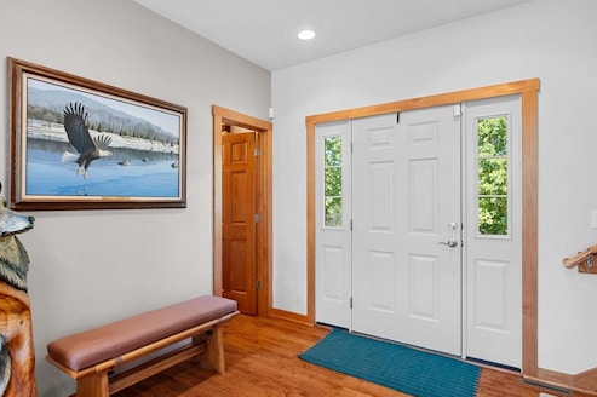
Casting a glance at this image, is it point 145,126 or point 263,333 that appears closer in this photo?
point 145,126

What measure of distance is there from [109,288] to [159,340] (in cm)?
52

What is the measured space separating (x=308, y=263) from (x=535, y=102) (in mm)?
2357

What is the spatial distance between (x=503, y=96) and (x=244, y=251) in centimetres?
286

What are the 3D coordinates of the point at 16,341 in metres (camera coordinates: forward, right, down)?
(1.35, -1.17, 0.59)

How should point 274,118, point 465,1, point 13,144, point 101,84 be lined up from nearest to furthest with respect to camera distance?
1. point 13,144
2. point 101,84
3. point 465,1
4. point 274,118

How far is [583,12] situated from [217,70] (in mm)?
2791

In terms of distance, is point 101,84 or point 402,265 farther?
point 402,265

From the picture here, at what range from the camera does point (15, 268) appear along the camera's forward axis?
1353mm

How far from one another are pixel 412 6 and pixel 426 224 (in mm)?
1740

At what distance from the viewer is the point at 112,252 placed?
226 cm

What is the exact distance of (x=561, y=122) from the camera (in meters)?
2.54

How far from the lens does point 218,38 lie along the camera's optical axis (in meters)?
3.05

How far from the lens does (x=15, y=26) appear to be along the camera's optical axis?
182 cm

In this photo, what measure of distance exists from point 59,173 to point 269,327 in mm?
2432

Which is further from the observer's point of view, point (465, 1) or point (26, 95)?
point (465, 1)

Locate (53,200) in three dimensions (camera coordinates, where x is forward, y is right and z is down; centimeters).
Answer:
(196, -146, 1)

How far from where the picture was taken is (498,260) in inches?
109

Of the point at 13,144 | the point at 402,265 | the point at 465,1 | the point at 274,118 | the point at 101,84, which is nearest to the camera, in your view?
the point at 13,144

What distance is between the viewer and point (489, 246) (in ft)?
9.19

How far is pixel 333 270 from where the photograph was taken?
3515mm

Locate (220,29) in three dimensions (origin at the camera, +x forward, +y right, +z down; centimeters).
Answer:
(291, -67, -145)

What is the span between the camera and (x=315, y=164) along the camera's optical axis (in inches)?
141
